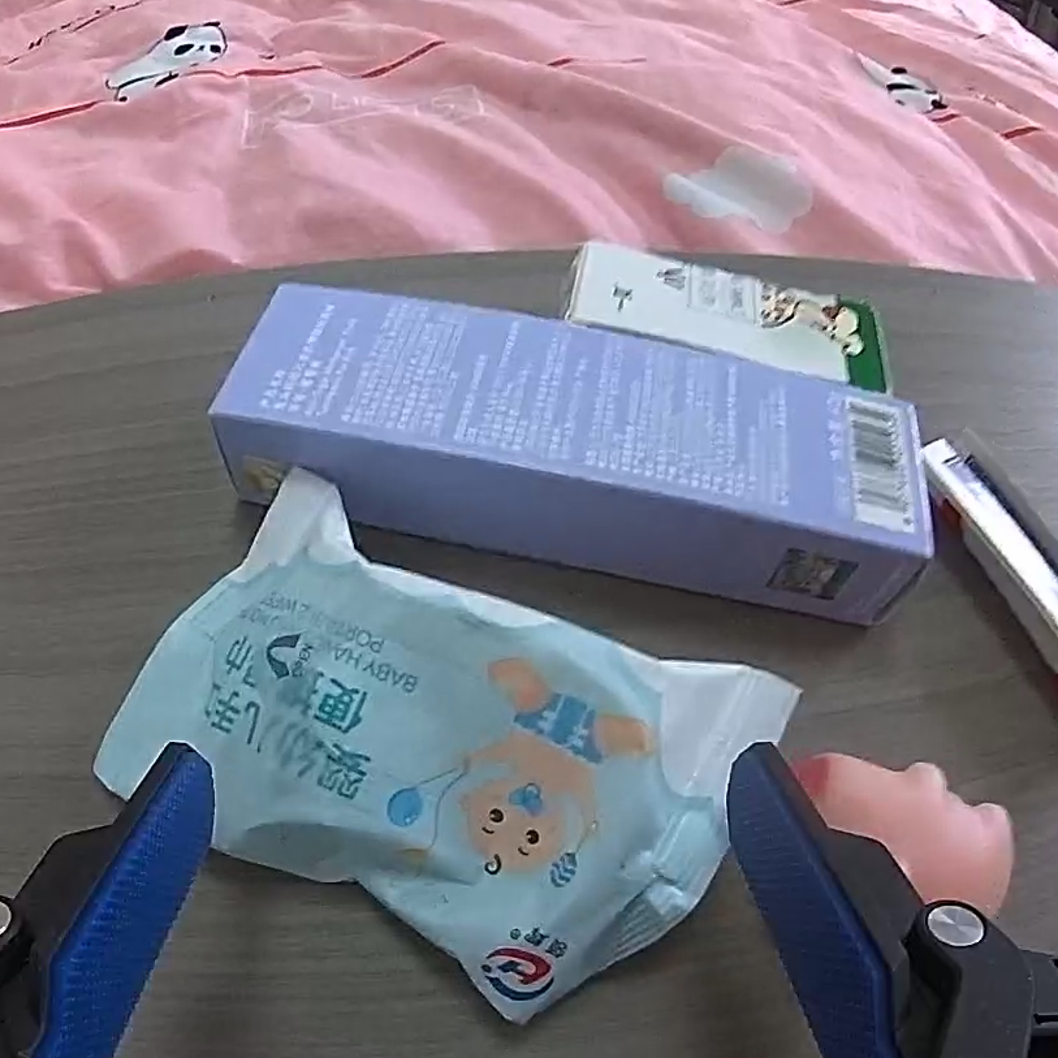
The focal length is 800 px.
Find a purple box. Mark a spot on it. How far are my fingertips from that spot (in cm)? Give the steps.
Where the fingertips would meet: at (469, 779), depth ~ 13.1 cm
Purple box: at (571, 449), depth ~ 15.0 cm
Forward = object depth - fingertip depth = 15.0 - 13.1 = 1.9 cm
Right of the fingertips ~ 1.9 cm
Down from the fingertips ~ -5.8 cm
Total distance = sqrt(forward**2 + right**2 + down**2) = sqrt(1.9**2 + 1.9**2 + (-5.8)**2) = 6.4 cm
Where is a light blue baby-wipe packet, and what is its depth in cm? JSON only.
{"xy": [428, 735], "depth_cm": 12.4}
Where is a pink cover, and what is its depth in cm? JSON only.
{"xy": [402, 72], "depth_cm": 43.5}
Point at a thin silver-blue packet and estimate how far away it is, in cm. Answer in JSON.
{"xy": [1040, 579], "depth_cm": 15.4}
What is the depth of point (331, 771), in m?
0.123
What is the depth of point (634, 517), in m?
0.154
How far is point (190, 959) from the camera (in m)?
0.130
